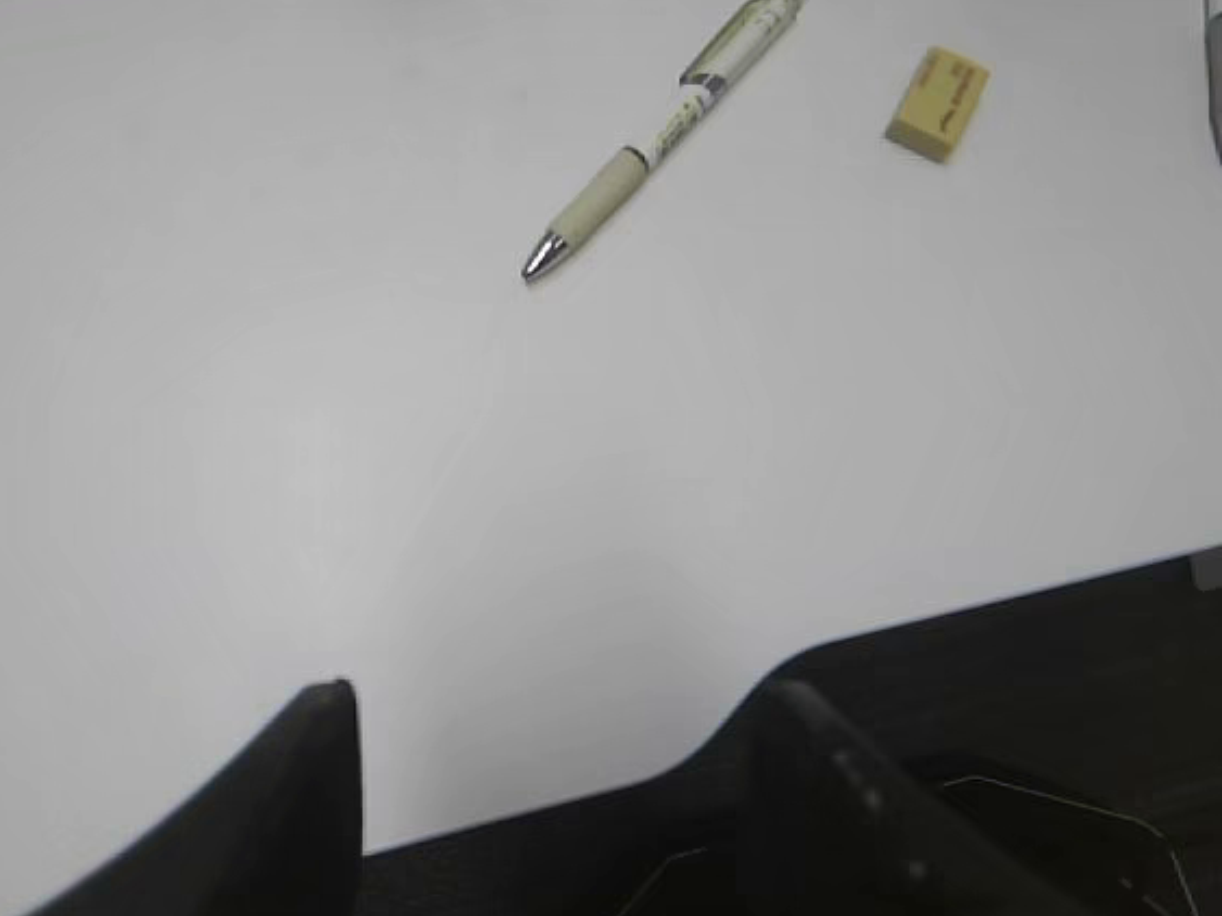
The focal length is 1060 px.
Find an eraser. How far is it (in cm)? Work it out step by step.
Pixel: (934, 111)
Opposite edges: (915, 150), (962, 56)
Size in pixels = sqrt((962 - 915)**2 + (150 - 56)**2) = 105 px
True size ~ 3.4 cm
Distance from the camera = focal length * true size / size in pixels = 1060 * 3.4 / 105 = 34.3 cm
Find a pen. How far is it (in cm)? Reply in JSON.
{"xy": [626, 170], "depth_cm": 33.7}
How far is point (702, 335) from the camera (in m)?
0.33
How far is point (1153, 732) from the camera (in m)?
1.00
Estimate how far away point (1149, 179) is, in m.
0.35
